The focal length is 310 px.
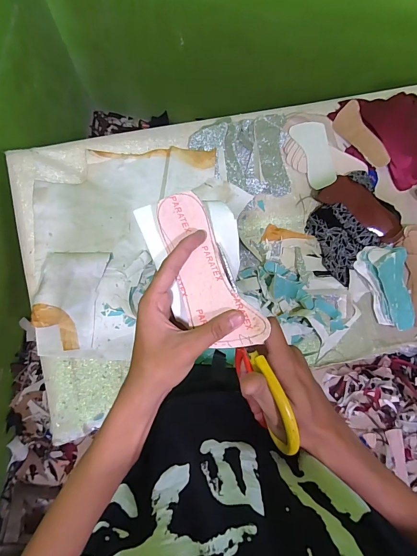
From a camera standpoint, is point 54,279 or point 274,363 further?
point 54,279

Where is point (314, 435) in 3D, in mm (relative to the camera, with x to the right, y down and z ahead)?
(102, 153, 302)

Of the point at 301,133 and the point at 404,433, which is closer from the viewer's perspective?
the point at 301,133

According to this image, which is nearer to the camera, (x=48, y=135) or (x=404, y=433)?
(x=48, y=135)

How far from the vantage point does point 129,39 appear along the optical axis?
1054 mm

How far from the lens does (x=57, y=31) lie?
104.3 cm

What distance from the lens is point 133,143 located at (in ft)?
2.28

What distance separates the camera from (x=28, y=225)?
0.65 metres

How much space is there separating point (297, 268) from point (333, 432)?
432mm

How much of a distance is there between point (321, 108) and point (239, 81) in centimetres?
50.1

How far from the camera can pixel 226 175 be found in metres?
0.68

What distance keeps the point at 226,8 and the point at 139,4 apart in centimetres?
26.0

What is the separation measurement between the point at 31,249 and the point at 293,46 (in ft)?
3.30

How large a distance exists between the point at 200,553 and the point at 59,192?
0.67 m

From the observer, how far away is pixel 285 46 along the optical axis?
1.01m

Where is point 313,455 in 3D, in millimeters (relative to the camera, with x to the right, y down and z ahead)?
(103, 175, 307)

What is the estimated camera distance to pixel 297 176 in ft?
2.36

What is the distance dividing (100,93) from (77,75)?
0.559 ft

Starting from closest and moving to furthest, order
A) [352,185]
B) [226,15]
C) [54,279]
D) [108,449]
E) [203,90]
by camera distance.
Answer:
[108,449] < [54,279] < [352,185] < [226,15] < [203,90]

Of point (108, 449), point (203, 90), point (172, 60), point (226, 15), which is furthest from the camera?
point (203, 90)

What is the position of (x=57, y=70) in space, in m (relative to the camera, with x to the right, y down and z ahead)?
(-0.527, -0.724, 1.087)

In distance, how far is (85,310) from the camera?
643 millimetres

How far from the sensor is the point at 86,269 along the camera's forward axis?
642mm
